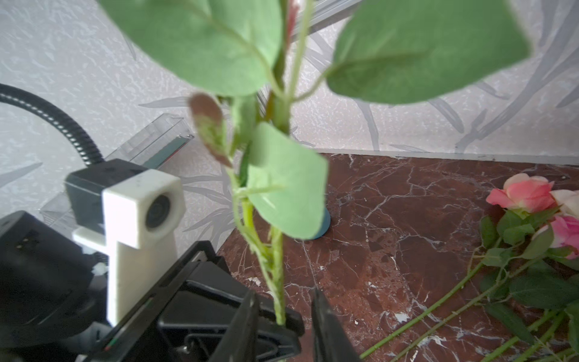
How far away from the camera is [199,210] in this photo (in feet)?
2.343

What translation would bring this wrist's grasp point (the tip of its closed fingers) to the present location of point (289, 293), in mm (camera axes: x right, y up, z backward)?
(18, -194, -385)

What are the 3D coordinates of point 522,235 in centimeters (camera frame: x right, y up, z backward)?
(38.2, -7.9, -32.3)

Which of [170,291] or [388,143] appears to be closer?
[170,291]

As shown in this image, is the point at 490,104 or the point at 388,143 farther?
the point at 388,143

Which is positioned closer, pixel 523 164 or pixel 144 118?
pixel 523 164

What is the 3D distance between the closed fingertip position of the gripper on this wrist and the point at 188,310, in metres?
0.064

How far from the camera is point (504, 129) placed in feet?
1.412

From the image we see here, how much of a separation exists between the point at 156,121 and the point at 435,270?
747 millimetres

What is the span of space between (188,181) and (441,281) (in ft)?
2.277

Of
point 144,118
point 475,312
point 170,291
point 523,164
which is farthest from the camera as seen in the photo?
point 144,118

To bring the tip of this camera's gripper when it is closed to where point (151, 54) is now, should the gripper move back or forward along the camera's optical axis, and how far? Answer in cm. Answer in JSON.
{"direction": "back", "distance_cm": 4.7}

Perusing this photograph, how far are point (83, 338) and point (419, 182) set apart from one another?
608 millimetres

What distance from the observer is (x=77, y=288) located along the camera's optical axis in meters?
0.143

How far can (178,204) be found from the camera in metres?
0.124

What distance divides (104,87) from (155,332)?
2.032 feet

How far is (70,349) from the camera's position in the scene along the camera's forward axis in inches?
6.47

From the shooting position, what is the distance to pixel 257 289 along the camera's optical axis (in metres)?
0.528

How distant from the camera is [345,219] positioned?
0.535 m

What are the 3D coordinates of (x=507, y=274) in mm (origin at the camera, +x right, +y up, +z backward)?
(347, -132, -313)

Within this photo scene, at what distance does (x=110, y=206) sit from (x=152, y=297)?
69 millimetres

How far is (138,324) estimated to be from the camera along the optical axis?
115 millimetres

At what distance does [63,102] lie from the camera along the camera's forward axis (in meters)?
0.465

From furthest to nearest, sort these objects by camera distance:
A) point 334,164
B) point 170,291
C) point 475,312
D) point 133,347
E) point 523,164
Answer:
1. point 334,164
2. point 523,164
3. point 475,312
4. point 170,291
5. point 133,347

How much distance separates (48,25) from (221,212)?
0.605 meters

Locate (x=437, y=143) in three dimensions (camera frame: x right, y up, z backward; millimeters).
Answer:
(408, 95, -533)

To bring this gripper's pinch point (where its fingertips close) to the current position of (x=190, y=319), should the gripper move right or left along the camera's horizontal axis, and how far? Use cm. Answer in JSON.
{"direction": "left", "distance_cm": 5.1}
